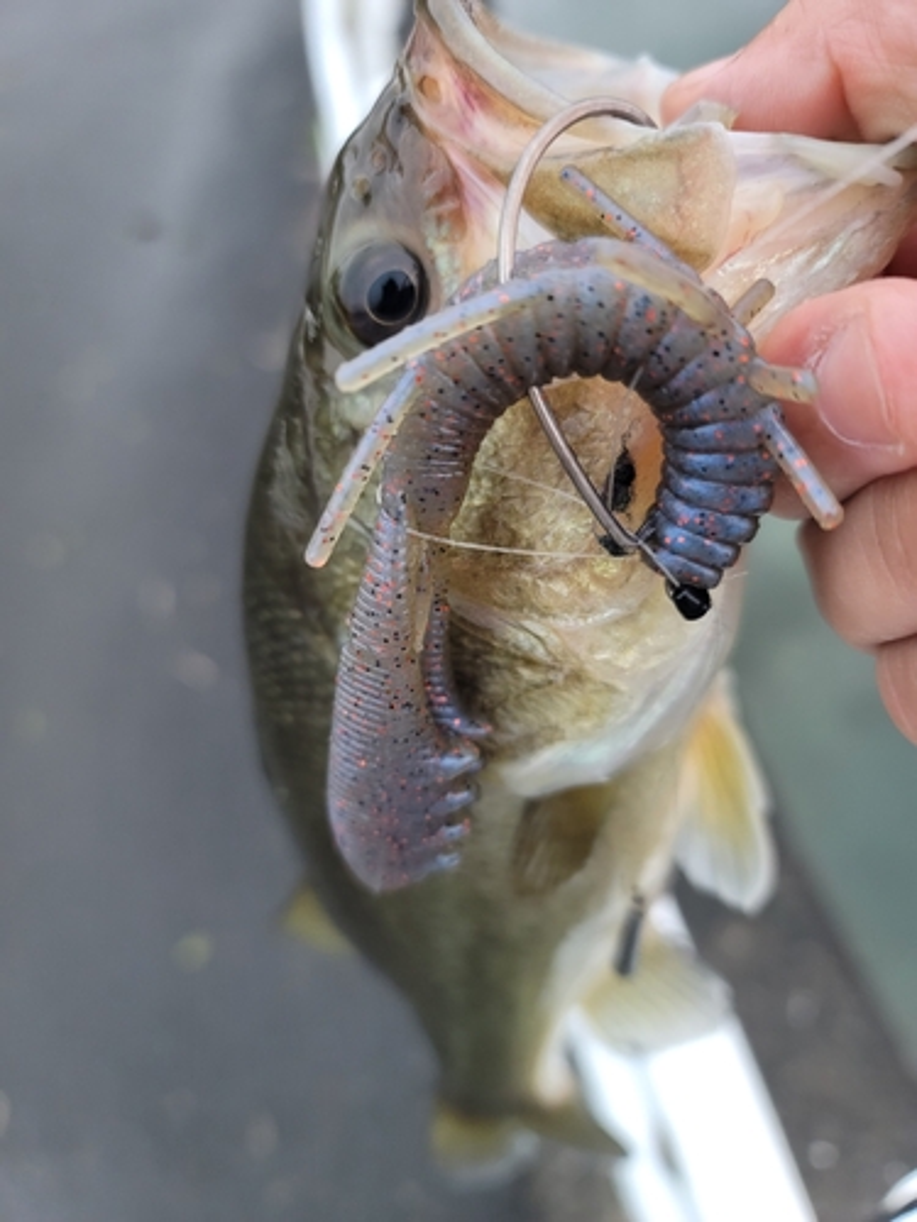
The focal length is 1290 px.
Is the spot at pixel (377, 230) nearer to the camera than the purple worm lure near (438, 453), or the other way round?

The purple worm lure near (438, 453) is closer to the camera.

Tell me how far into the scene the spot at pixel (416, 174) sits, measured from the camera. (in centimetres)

14.8 centimetres.

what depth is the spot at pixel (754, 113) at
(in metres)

I'd say 0.185 metres.

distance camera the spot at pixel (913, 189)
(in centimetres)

Somewhere near 14.2 centimetres.

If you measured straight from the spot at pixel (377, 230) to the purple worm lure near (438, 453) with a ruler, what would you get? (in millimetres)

Best guess: 39 millimetres.

